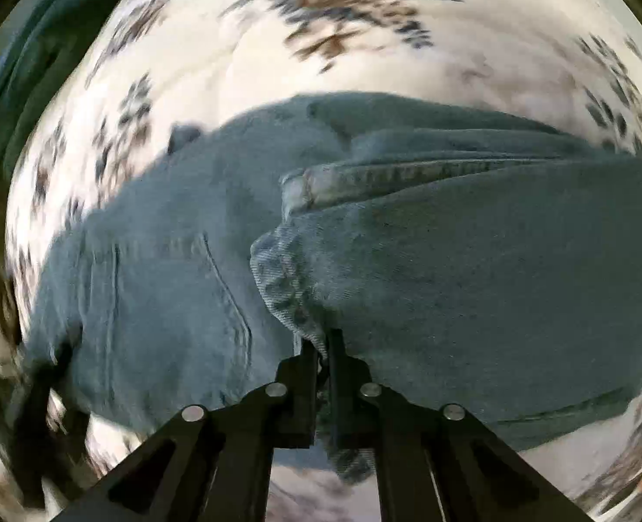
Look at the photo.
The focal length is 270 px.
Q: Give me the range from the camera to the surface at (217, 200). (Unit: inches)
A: About 6.6in.
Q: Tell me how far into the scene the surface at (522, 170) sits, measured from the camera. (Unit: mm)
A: Depth: 115mm.
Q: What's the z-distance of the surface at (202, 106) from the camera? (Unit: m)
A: 0.166m or so.
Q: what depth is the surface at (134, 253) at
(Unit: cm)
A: Close to 19.2cm.
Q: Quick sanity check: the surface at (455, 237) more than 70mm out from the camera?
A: yes
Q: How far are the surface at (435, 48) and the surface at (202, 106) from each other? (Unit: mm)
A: My estimate is 171mm.
